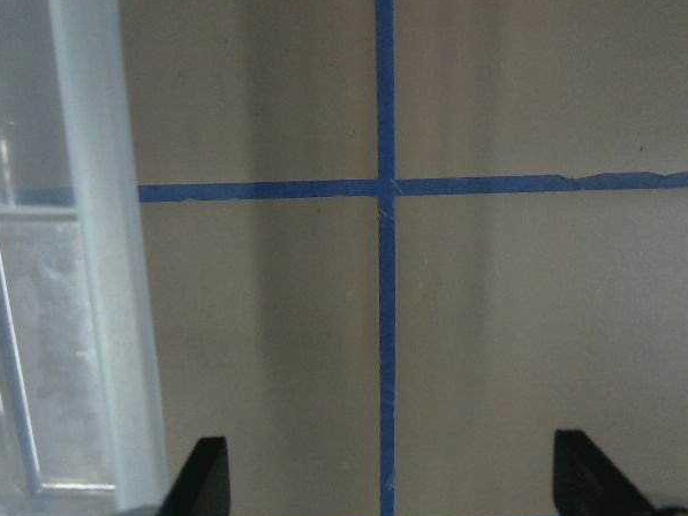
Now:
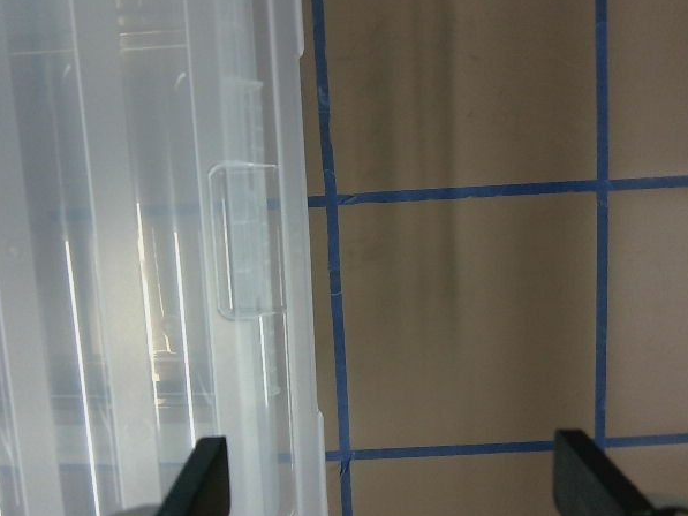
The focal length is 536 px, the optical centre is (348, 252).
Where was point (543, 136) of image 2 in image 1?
[294, 111]
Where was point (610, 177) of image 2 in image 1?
[397, 177]
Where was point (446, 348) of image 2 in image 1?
[171, 408]
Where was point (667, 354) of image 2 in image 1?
[478, 420]
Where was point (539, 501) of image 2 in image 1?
out of view
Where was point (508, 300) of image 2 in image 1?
[255, 346]
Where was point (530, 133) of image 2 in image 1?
[275, 105]
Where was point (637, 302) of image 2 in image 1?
[437, 352]
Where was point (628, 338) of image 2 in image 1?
[424, 398]
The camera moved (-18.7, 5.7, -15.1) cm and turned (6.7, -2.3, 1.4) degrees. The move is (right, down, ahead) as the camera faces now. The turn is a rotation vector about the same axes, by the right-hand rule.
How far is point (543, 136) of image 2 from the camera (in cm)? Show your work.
In image 1: (294, 111)
Lens distortion: small
With the camera's turn undone = (294, 111) rotated by (-6.7, 2.3, -1.4) degrees = (314, 178)
Shift in x = 314 - 543 = -229 px
Pixels from centre = 314 - 348 = -34 px
Depth = (focal length × move right - pixels from centre × move ahead) / shift = (536 × (-18.7) - (-34) × (-15.1)) / (-229) = (-10023.2 - 513.4) / (-229) = -10536.6 / (-229) = 46.0 cm
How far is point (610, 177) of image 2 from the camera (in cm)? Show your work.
In image 1: (397, 177)
Lens distortion: small
With the camera's turn undone = (397, 177) rotated by (-6.7, 2.3, -1.4) degrees = (417, 239)
Shift in x = 417 - 610 = -193 px
Pixels from centre = 417 - 348 = 69 px
Depth = (focal length × move right - pixels from centre × move ahead) / shift = (536 × (-18.7) - 69 × (-15.1)) / (-193) = (-10023.2 - (-1041.9)) / (-193) = -8981.3 / (-193) = 46.5 cm
